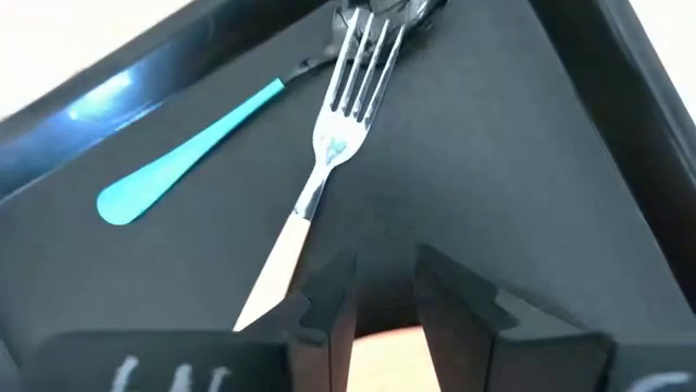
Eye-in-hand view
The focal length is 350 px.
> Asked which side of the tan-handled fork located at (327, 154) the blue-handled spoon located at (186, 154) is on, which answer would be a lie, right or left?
right
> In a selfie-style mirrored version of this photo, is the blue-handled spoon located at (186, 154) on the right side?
yes
